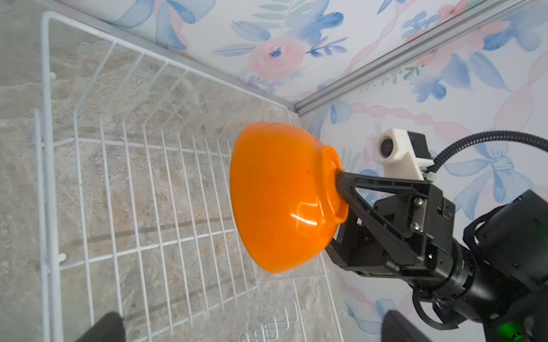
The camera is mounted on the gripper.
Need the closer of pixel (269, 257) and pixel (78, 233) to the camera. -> pixel (269, 257)
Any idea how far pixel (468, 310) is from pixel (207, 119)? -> 16.0 inches
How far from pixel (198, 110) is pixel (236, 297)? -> 10.9 inches
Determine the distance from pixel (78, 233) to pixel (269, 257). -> 7.8 inches
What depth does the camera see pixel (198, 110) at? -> 17.8 inches
